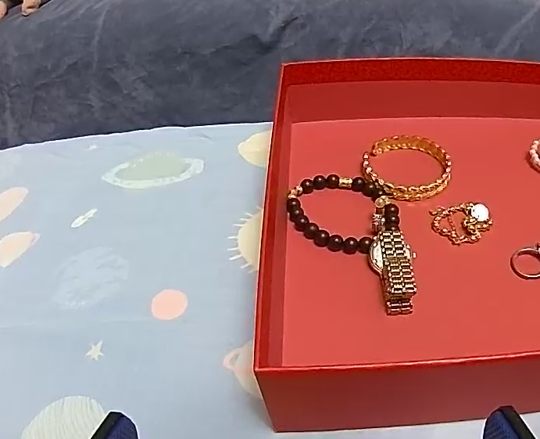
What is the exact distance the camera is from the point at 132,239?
0.29 metres

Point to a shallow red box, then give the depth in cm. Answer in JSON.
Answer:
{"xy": [506, 390], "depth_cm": 15.4}

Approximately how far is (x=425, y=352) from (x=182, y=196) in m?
0.18

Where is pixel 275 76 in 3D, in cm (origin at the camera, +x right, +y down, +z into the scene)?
(0.6, -24.2, 79.4)

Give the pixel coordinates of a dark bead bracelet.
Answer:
(311,217)

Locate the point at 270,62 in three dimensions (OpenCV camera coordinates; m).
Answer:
(-0.003, -0.262, 0.783)

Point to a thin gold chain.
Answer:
[459, 221]

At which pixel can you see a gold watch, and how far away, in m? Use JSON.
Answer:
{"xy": [393, 268], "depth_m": 0.222}

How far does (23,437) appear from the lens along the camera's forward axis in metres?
0.19

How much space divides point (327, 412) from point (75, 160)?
0.30 metres

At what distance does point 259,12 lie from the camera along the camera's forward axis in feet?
2.46

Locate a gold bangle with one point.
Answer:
[409, 167]

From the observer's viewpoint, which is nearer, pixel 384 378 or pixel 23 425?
pixel 384 378

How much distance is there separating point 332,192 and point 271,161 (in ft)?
0.21

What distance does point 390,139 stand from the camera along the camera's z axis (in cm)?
31.4

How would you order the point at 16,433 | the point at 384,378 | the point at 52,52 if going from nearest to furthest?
the point at 384,378 → the point at 16,433 → the point at 52,52

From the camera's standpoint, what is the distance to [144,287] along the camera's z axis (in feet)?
0.84

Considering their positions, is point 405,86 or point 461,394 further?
point 405,86

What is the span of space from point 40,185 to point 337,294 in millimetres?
258

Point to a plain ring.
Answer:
[530, 260]

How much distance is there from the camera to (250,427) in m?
0.19

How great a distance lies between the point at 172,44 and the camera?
79.7 cm

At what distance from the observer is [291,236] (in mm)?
266
